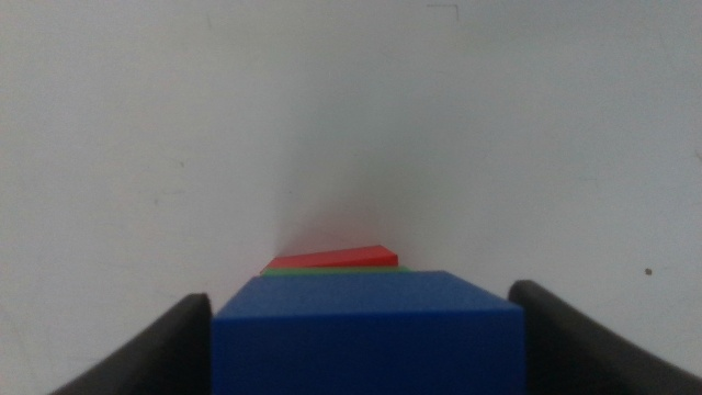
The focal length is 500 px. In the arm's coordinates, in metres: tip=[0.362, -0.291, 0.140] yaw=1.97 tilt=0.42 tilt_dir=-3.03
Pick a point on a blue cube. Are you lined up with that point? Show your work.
Blue cube: at (386, 334)
Where the gripper would land: (367, 327)
Gap right in the picture ≈ 0.001 m
Gap up in the picture ≈ 0.003 m
Picture right, in the arm's axes = (cos(yaw), sin(yaw)) = (cos(1.97), sin(1.97)) = (-0.389, 0.921)
Picture up, in the arm's axes = (-sin(yaw), cos(yaw)) = (-0.921, -0.389)
Move = gap right * picture right + gap up * picture up = 0.001 * (-0.389, 0.921) + 0.003 * (-0.921, -0.389) = (-0.003, 0.000) m
New position = tip + move = (0.362, -0.291) + (-0.003, 0.000) = (0.359, -0.291) m
Distance to move = sqrt((-0.003)^2 + 0.000^2) = 0.003 m
Lined up (within 0.02 m)? 0.003 < 0.02, so yes
